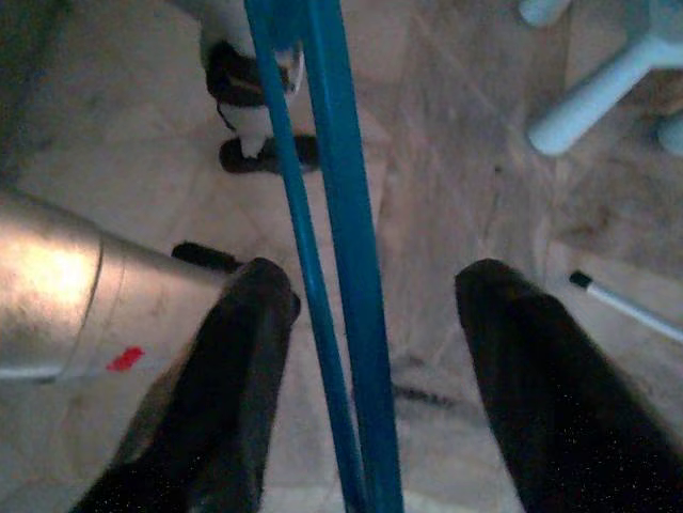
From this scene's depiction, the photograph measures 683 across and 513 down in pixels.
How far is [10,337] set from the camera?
7.26 inches

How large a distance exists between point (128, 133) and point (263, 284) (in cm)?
90.1

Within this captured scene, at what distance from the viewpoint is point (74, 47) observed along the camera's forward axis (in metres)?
0.89

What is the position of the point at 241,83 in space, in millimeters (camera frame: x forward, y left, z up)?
(414, 98, 162)

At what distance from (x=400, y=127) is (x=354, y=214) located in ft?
2.49

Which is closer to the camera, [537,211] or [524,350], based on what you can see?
[524,350]

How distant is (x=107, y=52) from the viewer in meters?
0.88

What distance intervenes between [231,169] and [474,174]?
44.5 cm

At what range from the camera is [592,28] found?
33.49 inches

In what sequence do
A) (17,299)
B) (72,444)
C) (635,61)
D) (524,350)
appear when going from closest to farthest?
1. (524,350)
2. (17,299)
3. (635,61)
4. (72,444)

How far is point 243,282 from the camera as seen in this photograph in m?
0.09

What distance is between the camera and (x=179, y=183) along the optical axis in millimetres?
815

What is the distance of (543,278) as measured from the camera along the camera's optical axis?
0.76 m

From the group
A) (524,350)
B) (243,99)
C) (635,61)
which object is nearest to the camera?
(524,350)

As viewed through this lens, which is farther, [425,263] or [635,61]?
[425,263]

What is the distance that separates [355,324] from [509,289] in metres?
0.03

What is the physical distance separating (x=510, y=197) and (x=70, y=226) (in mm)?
732

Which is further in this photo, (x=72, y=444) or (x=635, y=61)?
(x=72, y=444)

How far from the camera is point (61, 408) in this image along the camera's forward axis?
2.387 ft

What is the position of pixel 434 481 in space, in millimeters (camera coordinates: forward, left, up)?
(702, -150, -374)

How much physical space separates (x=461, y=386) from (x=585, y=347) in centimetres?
71.3

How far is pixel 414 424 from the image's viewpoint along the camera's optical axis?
0.71 m

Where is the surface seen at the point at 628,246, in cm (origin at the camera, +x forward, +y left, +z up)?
(77.6, -51.5, 1.1)
